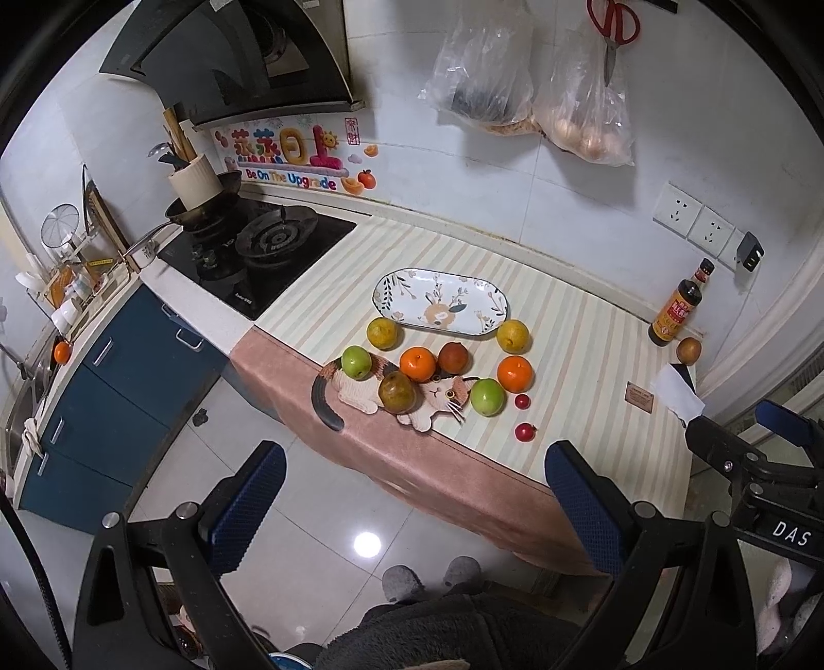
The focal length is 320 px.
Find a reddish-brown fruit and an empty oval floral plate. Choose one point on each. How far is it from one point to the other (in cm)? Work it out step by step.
Reddish-brown fruit: at (453, 357), depth ≈ 54.1 cm
Empty oval floral plate: at (440, 305), depth ≈ 66.0 cm
Gap in the image plane ≈ 10.8 cm
Depth gap = 66.0 - 54.1 = 11.9 cm
Total distance = √(gap in the image plane² + depth gap²) = √(10.8² + 11.9²) = 16.1 cm
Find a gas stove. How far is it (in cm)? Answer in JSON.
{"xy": [257, 247], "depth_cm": 78.1}
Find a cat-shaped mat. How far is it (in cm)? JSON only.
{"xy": [361, 394], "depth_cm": 55.8}
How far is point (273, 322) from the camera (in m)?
0.659
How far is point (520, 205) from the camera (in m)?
0.635
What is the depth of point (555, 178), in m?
0.535
